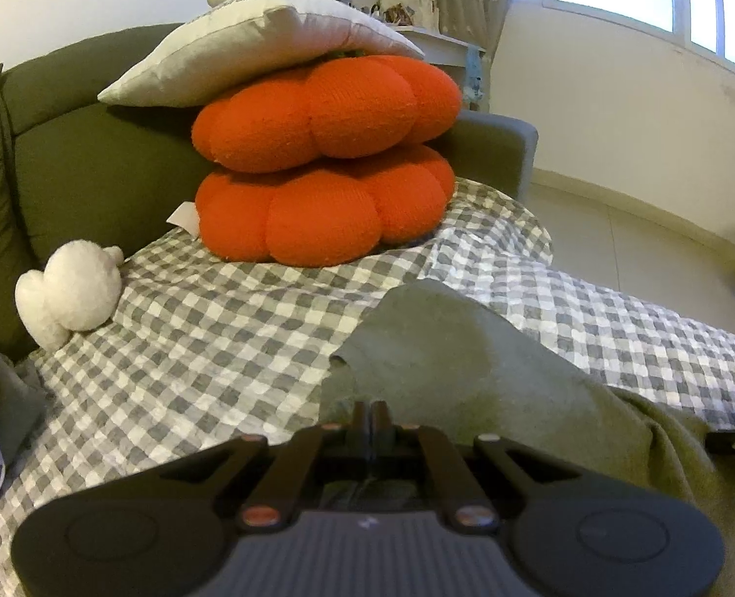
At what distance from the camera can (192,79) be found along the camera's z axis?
34.7cm

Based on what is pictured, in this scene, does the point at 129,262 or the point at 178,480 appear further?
the point at 129,262

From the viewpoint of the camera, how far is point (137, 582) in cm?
3.3

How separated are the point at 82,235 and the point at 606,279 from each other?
133.2 centimetres

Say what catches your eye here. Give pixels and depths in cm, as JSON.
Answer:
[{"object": "armrest", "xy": [498, 144], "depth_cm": 49.7}, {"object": "grey-and-white checked cover", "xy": [215, 331], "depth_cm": 33.1}, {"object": "small white plush toy", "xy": [70, 291], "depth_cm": 30.1}, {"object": "pale pillow", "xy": [254, 42], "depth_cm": 28.2}, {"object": "cluttered shelf", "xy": [420, 22], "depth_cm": 131.5}, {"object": "dark green sofa", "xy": [78, 173], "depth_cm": 38.8}]

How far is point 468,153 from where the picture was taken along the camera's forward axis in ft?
1.723

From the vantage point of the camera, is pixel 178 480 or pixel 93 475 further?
pixel 93 475

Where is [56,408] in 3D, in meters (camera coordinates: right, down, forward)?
(-0.312, 0.103, 0.256)

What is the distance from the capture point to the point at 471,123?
0.502 m

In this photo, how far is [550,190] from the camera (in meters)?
1.632

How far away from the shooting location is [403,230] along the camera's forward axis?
0.402 m

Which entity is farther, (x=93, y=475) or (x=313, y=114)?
(x=313, y=114)

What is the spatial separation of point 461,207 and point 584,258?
33.81 inches

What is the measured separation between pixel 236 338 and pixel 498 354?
228 millimetres

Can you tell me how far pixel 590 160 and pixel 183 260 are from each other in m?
1.850

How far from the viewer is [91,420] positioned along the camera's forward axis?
25.0cm

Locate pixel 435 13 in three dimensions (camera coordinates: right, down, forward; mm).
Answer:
(317, -1345, 1320)

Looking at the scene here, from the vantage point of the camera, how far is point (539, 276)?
37.1cm
